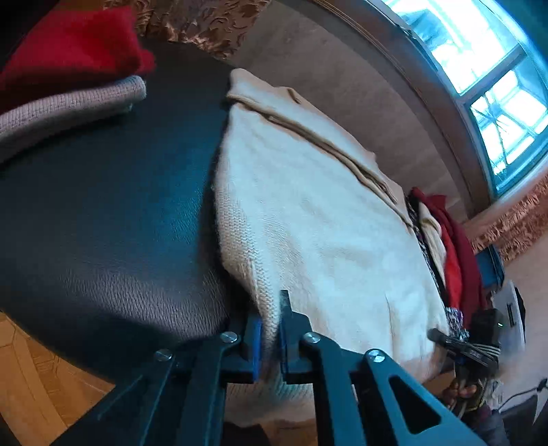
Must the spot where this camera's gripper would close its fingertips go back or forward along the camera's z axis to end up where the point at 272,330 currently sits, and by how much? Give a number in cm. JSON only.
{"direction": "back", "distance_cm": 3.5}

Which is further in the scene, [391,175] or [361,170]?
[391,175]

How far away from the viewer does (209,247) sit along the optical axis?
0.14m

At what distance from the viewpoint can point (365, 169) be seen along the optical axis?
0.33 metres

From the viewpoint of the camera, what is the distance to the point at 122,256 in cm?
10.1

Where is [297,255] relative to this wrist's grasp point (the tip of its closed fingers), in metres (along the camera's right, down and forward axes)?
(0.019, -0.021, 0.020)

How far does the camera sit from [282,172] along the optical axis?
206mm

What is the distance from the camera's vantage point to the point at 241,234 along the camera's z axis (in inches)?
4.75

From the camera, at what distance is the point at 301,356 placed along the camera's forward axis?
7.3 cm

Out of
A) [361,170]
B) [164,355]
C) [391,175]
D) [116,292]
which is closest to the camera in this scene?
[164,355]

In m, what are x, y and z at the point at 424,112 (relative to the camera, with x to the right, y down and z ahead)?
(0.538, -0.437, 0.497)

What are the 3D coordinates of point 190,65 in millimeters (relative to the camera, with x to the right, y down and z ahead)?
(-147, -314, 269)

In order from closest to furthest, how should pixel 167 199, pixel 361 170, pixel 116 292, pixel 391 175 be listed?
pixel 116 292 → pixel 167 199 → pixel 361 170 → pixel 391 175

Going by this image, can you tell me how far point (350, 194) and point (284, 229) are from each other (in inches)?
6.27

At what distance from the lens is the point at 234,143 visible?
180 mm

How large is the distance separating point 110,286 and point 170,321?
0.04 meters

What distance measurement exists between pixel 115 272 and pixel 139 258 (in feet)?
0.06

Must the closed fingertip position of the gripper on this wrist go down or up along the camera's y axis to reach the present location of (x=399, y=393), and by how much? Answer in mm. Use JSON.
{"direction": "down", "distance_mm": 20}

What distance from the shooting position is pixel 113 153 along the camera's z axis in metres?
0.12

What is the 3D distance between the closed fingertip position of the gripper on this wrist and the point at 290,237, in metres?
0.04

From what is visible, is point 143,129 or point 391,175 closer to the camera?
point 143,129

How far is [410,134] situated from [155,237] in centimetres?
83.8

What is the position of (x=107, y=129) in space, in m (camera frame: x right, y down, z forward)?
(-0.146, -0.095, 0.126)

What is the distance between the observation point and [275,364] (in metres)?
0.10

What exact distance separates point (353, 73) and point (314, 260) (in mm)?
604

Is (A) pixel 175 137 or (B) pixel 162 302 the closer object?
(B) pixel 162 302

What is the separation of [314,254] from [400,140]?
0.73 metres
